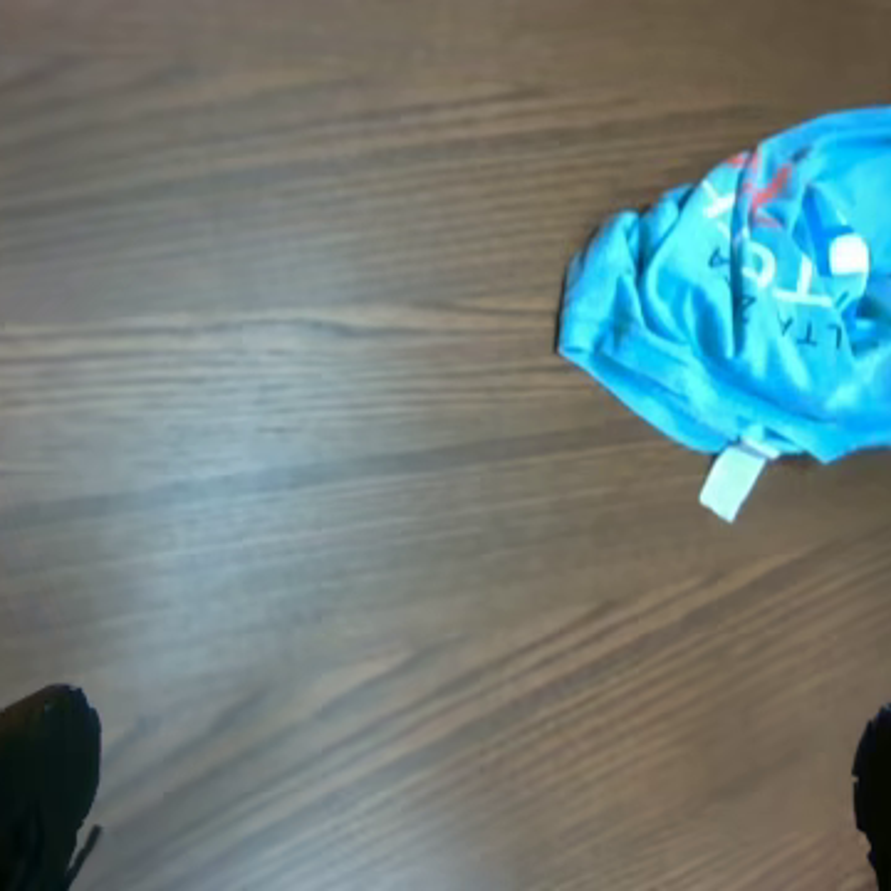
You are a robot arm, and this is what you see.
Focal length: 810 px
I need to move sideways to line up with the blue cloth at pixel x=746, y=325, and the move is 14 cm to the right.
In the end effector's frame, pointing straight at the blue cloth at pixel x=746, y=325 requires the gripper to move down.
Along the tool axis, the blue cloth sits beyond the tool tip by 35 cm.
